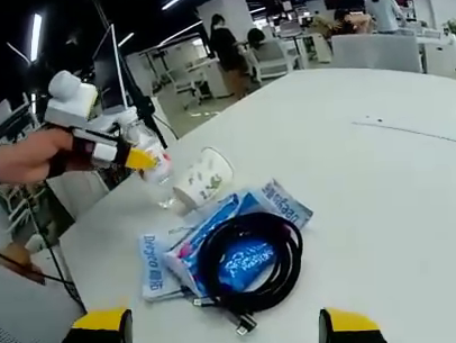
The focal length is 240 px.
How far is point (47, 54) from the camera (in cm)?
307.3
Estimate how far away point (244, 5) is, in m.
3.15
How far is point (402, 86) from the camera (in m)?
0.51
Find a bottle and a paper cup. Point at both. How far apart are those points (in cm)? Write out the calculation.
Bottle: at (158, 178), depth ≈ 35.5 cm
Paper cup: at (209, 175), depth ≈ 34.2 cm
Gap across the image ≈ 7.9 cm
Depth gap = 35.5 − 34.2 = 1.3 cm
Total distance = √(gap across the image² + depth gap²) = √(7.9² + 1.3²) = 8.0 cm
